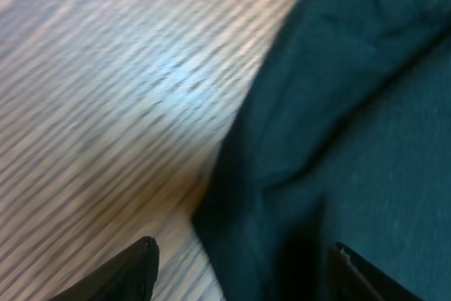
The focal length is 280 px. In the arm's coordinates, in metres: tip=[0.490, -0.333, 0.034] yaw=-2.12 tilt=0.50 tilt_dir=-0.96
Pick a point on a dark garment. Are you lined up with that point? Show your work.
Dark garment: at (368, 159)
Where the gripper would land: (227, 229)
Offset right in the picture ≈ 0.068 m
Offset up in the picture ≈ 0.030 m
Picture right, in the arm's axes = (cos(yaw), sin(yaw)) = (cos(-2.12), sin(-2.12)) = (-0.522, -0.853)
Picture up, in the arm's axes = (-sin(yaw), cos(yaw)) = (0.853, -0.522)
Move = offset right × picture right + offset up × picture up = 0.068 × (-0.522, -0.853) + 0.030 × (0.853, -0.522) = (-0.010, -0.074) m
New position = tip + move = (0.490, -0.333) + (-0.010, -0.074) = (0.480, -0.407) m
Length of the move = √((-0.010)² + (-0.074)²) = 0.075 m
Lined up (within 0.02 m)? 0.075 ≥ 0.02, so no
